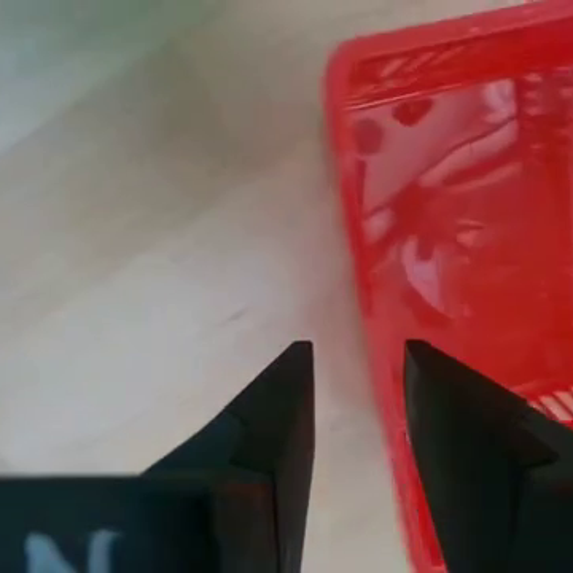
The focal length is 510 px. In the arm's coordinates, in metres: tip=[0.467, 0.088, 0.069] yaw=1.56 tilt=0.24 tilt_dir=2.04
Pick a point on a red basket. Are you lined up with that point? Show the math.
Red basket: at (549, 126)
Going straight down, the gripper lands at: (286, 284)
Offset right in the image: about 0.091 m
Offset up in the image: about 0.055 m
Image right, in the arm's axes = (cos(yaw), sin(yaw)) = (cos(1.56), sin(1.56)) = (0.011, 1.000)
Image up, in the arm's axes = (-sin(yaw), cos(yaw)) = (-1.000, 0.011)
Move = offset right * image right + offset up * image up = 0.091 * (0.011, 1.000) + 0.055 * (-1.000, 0.011) = (-0.054, 0.092) m
Goal = tip + move = (0.467, 0.088) + (-0.054, 0.092) = (0.413, 0.180) m
Distance to move = sqrt((-0.054)^2 + 0.092^2) = 0.107 m
Lined up (within 0.02 m)? 0.107 >= 0.02, so no
